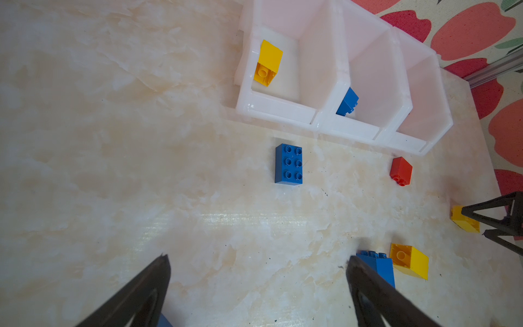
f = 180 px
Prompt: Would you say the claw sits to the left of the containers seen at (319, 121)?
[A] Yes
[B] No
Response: A

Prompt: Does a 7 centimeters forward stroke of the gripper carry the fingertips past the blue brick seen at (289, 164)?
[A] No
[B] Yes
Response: A

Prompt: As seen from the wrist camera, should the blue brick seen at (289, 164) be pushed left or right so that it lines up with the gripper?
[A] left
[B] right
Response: A

